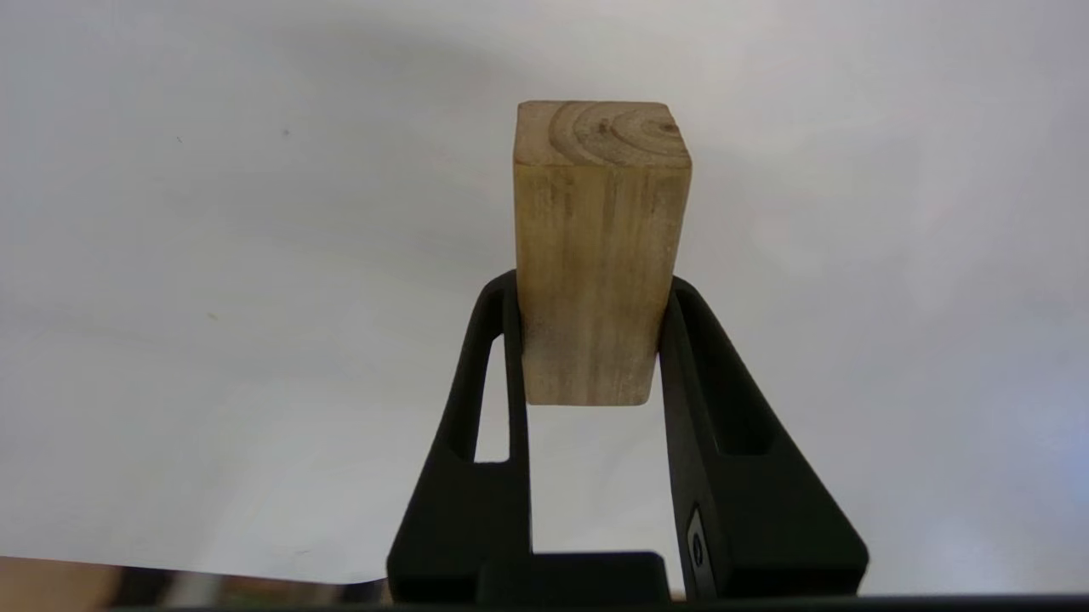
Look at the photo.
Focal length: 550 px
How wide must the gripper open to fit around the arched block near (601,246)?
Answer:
Best guess: 2.9 centimeters.
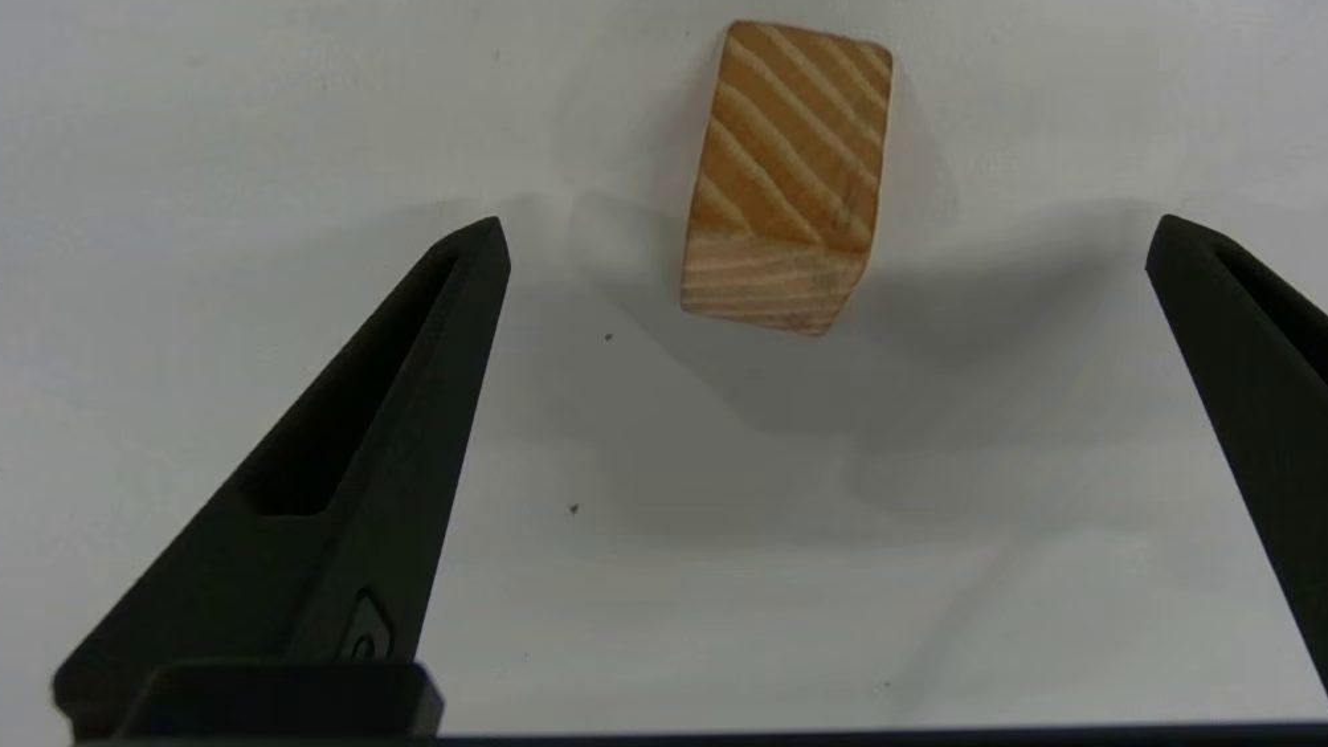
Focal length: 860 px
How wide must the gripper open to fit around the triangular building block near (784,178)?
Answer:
Best guess: 2.6 centimeters.
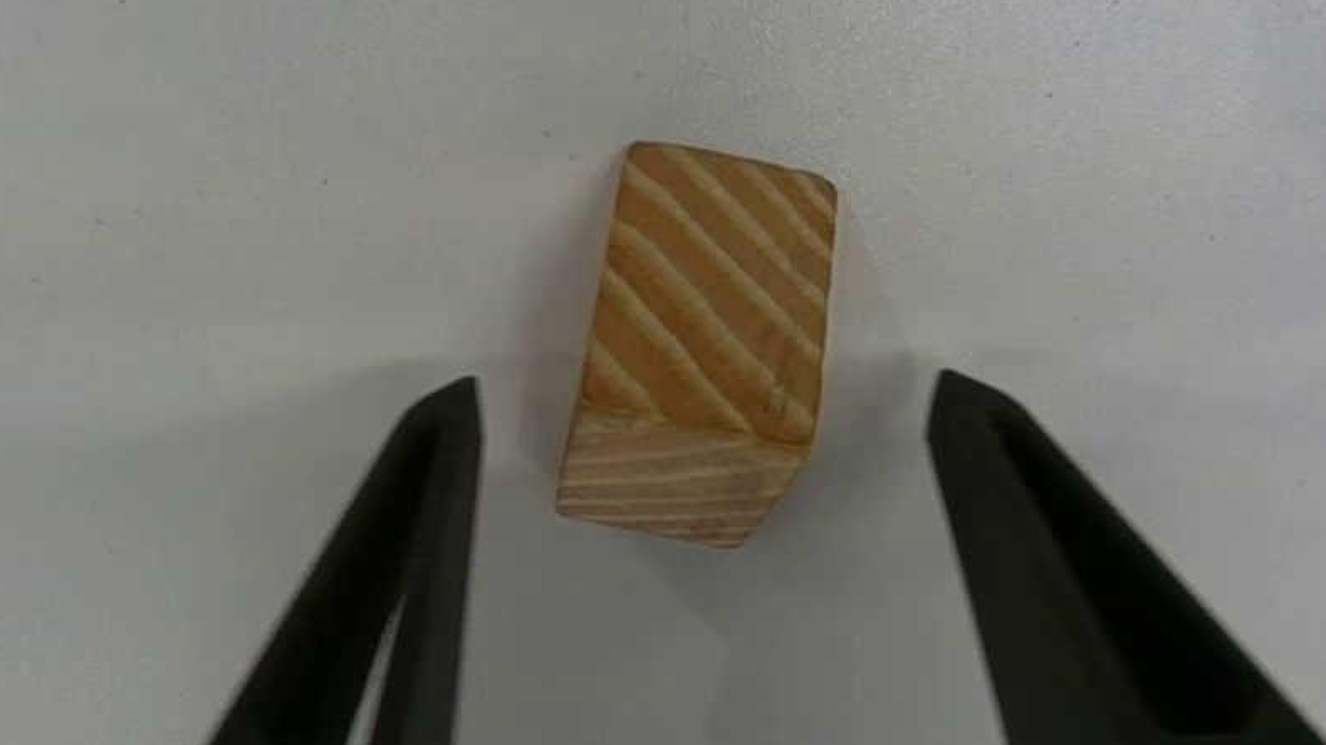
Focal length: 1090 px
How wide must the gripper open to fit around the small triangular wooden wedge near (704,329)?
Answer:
Best guess: 2.6 centimeters.
